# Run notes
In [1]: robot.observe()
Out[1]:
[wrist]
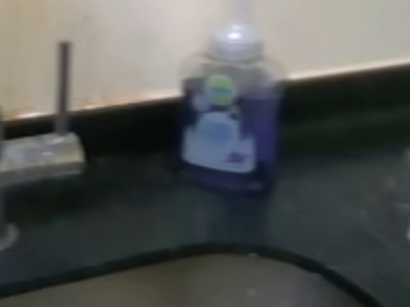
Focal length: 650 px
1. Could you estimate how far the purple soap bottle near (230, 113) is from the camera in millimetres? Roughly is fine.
I'd estimate 523 millimetres.
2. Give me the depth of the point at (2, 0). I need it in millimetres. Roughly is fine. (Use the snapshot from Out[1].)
488 millimetres, roughly.
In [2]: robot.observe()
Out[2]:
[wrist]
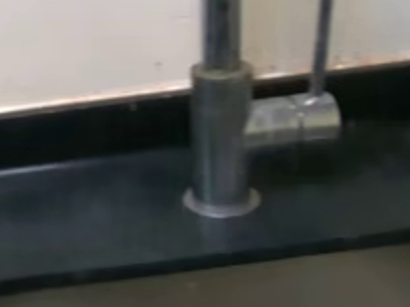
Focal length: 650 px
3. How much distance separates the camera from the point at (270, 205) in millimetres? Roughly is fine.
Looks like 449 millimetres.
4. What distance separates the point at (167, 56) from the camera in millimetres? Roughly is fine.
Depth: 503 millimetres.
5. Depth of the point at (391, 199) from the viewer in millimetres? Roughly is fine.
462 millimetres or so.
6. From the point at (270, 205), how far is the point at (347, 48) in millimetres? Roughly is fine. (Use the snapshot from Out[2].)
Estimated: 174 millimetres.
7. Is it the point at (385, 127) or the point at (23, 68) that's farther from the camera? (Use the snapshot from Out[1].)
Probably the point at (385, 127).
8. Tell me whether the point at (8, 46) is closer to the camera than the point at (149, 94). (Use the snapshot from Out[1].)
yes
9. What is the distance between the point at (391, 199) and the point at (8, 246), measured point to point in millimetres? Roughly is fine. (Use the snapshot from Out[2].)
Approximately 249 millimetres.
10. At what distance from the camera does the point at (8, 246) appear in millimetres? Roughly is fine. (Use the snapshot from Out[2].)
396 millimetres, roughly.
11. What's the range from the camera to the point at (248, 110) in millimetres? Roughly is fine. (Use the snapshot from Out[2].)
419 millimetres.
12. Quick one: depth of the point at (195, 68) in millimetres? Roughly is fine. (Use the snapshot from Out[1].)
Depth: 542 millimetres.
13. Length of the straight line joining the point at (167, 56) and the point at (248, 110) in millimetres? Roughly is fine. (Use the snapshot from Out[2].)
About 111 millimetres, straight-line.
